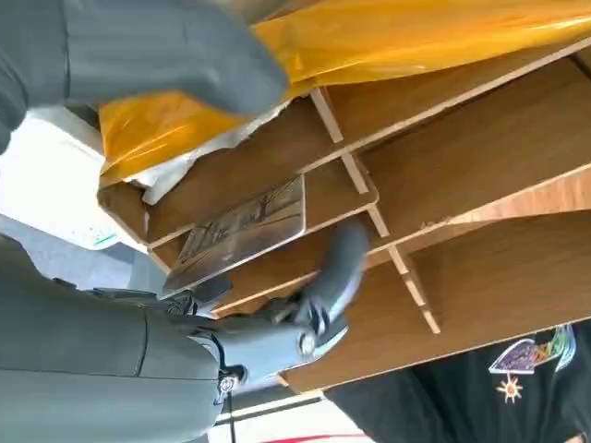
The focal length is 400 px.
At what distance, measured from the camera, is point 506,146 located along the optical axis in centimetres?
17.5

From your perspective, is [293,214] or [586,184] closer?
[293,214]

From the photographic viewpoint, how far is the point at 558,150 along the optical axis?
0.540 ft

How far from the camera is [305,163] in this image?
159 mm

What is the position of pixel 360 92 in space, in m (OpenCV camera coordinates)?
(0.025, -0.051, 0.160)

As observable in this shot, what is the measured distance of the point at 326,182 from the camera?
6.98 inches

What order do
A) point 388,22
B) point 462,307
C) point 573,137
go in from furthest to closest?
point 462,307 > point 573,137 > point 388,22

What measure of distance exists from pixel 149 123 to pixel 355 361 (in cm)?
17.5

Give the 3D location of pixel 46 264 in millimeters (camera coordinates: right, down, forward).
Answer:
(-1131, 195, 1721)

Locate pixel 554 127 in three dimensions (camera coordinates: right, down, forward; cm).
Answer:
(10.4, -3.8, 16.9)

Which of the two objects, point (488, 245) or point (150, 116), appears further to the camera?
point (488, 245)

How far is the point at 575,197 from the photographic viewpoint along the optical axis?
0.631 feet

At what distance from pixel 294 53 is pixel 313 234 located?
0.303ft

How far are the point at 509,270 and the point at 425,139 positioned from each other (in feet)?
0.298

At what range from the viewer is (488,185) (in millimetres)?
171

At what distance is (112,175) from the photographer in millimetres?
170

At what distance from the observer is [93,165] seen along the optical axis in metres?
0.200

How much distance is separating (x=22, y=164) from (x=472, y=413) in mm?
768

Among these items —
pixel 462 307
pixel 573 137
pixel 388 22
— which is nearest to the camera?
pixel 388 22

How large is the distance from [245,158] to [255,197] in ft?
0.067

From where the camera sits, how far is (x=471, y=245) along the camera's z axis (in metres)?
0.239

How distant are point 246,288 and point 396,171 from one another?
9.4 cm

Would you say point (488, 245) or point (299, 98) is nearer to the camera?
point (299, 98)
